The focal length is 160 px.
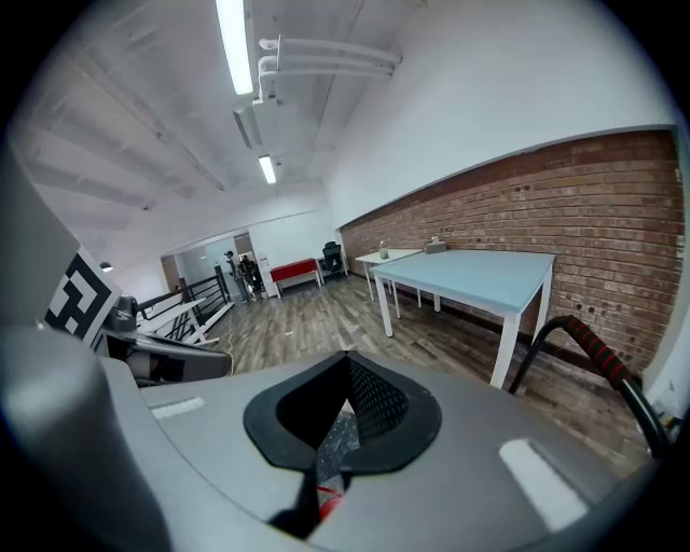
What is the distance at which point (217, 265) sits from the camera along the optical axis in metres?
3.905

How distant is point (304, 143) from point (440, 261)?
128.46 inches

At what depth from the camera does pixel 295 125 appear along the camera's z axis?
81.39 inches

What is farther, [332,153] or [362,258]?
[332,153]

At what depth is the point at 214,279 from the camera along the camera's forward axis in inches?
148.19

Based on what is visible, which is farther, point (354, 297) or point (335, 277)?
point (335, 277)

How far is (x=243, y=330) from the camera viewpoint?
240.1 centimetres

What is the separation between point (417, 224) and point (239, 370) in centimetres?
261.1

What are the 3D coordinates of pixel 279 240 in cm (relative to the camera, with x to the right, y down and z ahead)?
(-193.3, -88.4, 428.4)

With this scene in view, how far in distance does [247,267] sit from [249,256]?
52.5 centimetres

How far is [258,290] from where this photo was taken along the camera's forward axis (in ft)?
15.134

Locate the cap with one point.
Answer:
[330, 497]

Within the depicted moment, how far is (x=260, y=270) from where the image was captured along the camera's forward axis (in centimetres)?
417.2

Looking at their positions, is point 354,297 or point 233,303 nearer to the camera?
point 354,297

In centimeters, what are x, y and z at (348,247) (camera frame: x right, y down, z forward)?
(-0.5, -69.7, 444.2)

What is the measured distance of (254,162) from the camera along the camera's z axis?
9.707 ft

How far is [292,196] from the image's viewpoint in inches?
167.95

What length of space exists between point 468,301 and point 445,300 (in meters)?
1.235
